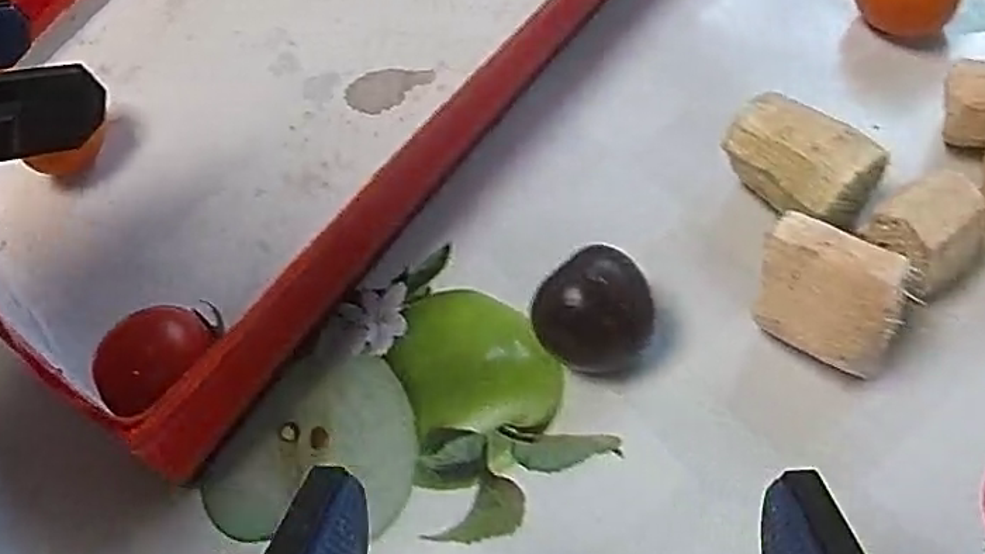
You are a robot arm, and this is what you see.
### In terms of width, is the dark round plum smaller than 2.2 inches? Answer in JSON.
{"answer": true}

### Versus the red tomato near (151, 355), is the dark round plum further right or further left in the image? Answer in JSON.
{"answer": "right"}

